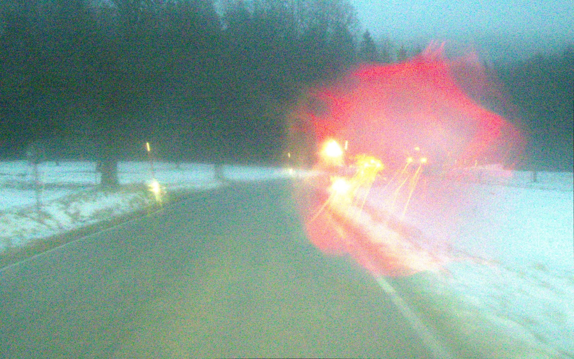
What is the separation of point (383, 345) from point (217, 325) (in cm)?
170

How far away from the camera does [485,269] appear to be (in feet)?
52.1

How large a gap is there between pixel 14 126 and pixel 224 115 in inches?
1324

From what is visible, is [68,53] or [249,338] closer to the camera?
[249,338]

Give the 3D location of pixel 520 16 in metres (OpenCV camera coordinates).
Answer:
(1.42, -0.96, 6.19)

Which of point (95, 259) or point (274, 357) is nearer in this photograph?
point (274, 357)

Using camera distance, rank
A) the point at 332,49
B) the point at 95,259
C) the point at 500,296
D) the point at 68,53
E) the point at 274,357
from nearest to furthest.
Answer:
the point at 274,357
the point at 500,296
the point at 95,259
the point at 68,53
the point at 332,49

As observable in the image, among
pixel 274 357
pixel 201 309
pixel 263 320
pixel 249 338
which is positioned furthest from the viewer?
pixel 201 309

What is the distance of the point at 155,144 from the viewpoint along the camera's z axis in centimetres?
3759

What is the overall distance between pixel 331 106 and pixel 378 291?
148 ft

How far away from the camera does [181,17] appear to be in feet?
140

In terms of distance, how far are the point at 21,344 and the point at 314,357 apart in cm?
243

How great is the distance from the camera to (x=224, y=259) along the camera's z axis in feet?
50.3

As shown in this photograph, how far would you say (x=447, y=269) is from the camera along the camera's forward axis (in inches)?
568

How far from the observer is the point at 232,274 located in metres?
13.3

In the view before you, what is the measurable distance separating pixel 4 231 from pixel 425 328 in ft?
49.3

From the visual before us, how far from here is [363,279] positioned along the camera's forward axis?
12878mm

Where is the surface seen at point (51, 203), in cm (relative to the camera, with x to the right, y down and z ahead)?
(-680, 80, 2987)

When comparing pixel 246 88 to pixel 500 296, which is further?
pixel 246 88

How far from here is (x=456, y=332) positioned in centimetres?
941

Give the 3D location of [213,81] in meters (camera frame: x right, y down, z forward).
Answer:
(-5.30, -6.94, 76.14)

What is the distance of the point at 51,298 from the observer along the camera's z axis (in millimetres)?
11239

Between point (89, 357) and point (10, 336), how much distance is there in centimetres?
121
